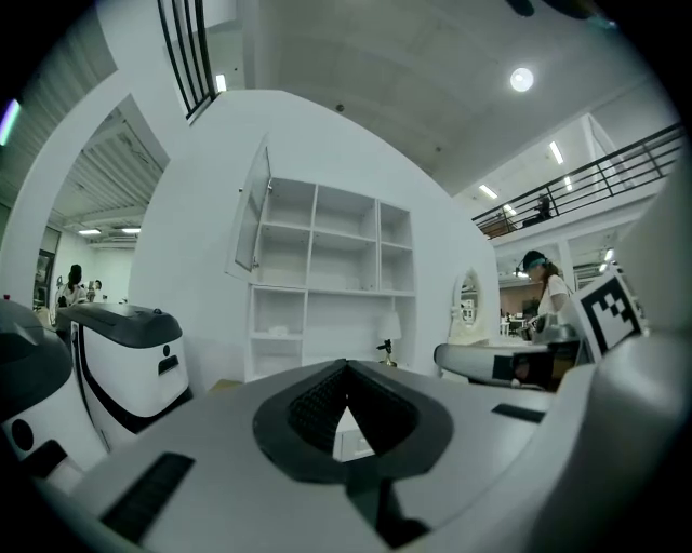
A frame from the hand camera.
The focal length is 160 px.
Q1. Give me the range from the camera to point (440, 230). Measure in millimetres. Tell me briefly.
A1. Its depth is about 1615 millimetres.

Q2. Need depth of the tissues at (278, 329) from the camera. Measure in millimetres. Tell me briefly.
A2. The depth is 780 millimetres.

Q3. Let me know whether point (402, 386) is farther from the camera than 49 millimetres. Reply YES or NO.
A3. YES

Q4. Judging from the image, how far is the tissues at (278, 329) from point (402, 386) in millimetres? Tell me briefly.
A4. Approximately 830 millimetres.

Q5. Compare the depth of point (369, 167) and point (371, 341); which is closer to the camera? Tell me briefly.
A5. It's point (371, 341).

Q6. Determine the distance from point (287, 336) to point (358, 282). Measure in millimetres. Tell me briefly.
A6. Close to 641 millimetres.

